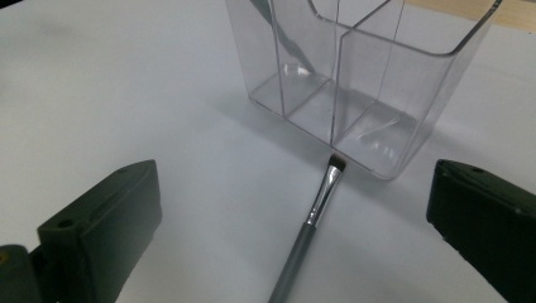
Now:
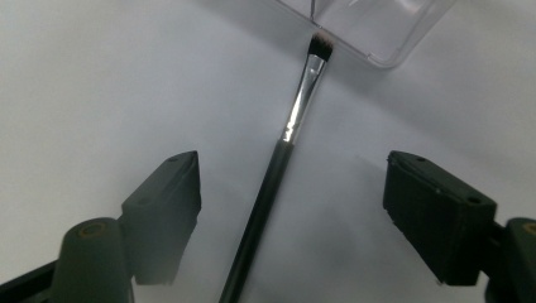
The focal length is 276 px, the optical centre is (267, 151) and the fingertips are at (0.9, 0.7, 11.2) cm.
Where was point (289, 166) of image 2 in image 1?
[311, 246]
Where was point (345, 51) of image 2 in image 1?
[355, 166]
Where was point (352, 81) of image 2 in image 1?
[361, 187]
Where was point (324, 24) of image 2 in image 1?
[340, 149]
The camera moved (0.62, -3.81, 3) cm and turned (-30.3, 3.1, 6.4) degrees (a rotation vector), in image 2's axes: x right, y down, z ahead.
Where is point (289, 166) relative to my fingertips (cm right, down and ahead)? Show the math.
Match in image 1: (311, 246)
Lens distortion: small
Without the rotation = (311, 246) rotated by (30.3, -3.1, -6.4) degrees = (296, 91)
Shift in y = 91 - 166 = -75 px
Pixels from centre = 91 - 151 = -60 px
Depth = (focal length · move down - pixels from centre · move ahead) / shift = (276 · (-3.81) - (-60) · 3) / (-75) = (-1051.56 - (-180)) / (-75) = -871.56 / (-75) = 11.6 cm
Right of the camera = (x - centre x) · depth / focal length = (289 - 267) · 11.6 / 276 = 0.9 cm
Down from the camera = (y - centre y) · depth / focal length = (166 - 151) · 11.6 / 276 = 0.6 cm
From the fingertips = (right, down, depth) - fingertips = (0.9, 0.6, 11.6) - (0.9, 0.7, 11.2) = (0.0, -0.1, 0.4) cm
Between the fingers? yes
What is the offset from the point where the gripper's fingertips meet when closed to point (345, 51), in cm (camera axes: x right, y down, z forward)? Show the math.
Match in image 1: (355, 166)
Lens distortion: small
Without the rotation = (355, 166) rotated by (30.3, -3.1, -6.4) degrees = (341, 0)
Shift in y = 0 - 51 = -51 px
Pixels from centre = 0 - 151 = -151 px
Depth = (focal length · move down - pixels from centre · move ahead) / shift = (276 · (-3.81) - (-151) · 3) / (-51) = (-1051.56 - (-453)) / (-51) = -598.56 / (-51) = 11.7 cm
Right of the camera = (x - centre x) · depth / focal length = (345 - 267) · 11.7 / 276 = 3.3 cm
Down from the camera = (y - centre y) · depth / focal length = (51 - 151) · 11.7 / 276 = -4.2 cm
From the fingertips = (right, down, depth) - fingertips = (3.3, -4.2, 11.7) - (0.9, 0.7, 11.2) = (2.4, -4.9, 0.5) cm
Between the fingers? no
